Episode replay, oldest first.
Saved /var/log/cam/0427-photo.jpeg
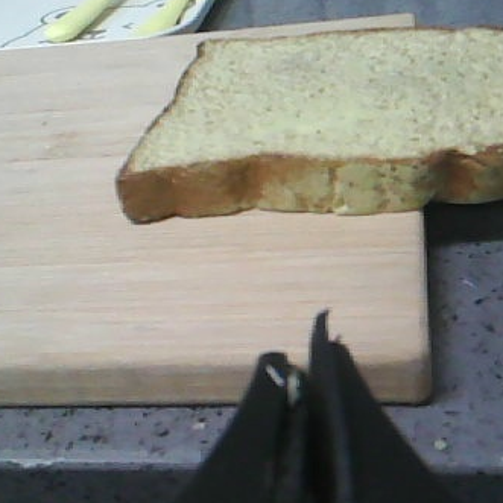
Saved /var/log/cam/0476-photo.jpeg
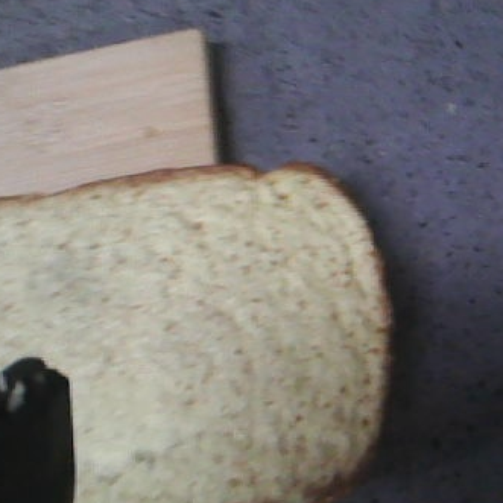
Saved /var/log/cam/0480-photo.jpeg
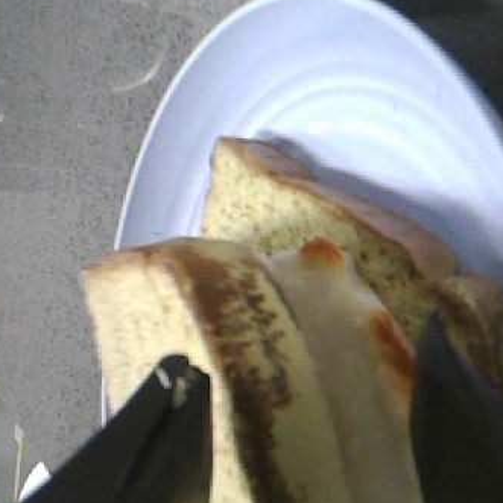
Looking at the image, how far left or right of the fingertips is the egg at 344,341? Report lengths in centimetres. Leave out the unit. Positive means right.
0.8

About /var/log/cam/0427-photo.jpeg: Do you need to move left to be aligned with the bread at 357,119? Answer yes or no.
No

